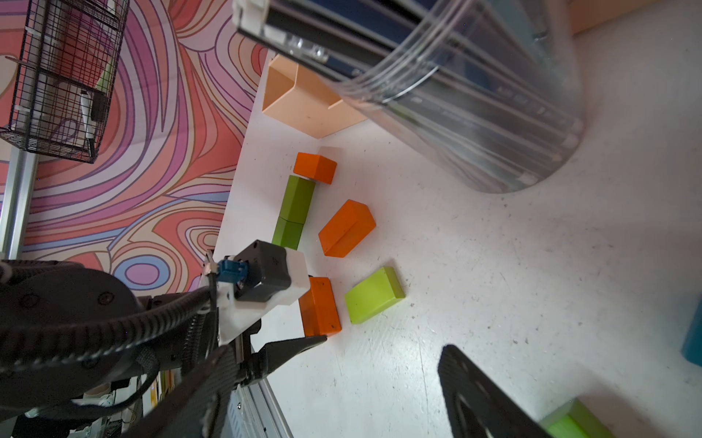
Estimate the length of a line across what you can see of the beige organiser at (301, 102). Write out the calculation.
Real size ≈ 12.3 cm
Edges: (267, 81), (350, 125)
Apparent size = √((350 − 267)² + (125 − 81)²) = 94 px
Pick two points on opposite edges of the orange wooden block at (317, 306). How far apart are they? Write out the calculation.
Real size ≈ 4.0 cm
Edges: (300, 310), (335, 303)
Apparent size = √((335 − 300)² + (310 − 303)²) = 36 px
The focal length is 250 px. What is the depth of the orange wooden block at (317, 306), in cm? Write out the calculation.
Distance from the camera = focal length × real size ÷ apparent size = 250 × 4.0 ÷ 36 = 27.8 cm
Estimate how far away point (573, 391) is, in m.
0.136
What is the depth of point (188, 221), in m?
0.676
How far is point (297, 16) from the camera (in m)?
0.064
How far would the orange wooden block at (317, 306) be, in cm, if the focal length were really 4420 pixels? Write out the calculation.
Distance from the camera = focal length × real size ÷ apparent size = 4420 × 4.0 ÷ 36 = 491.1 cm
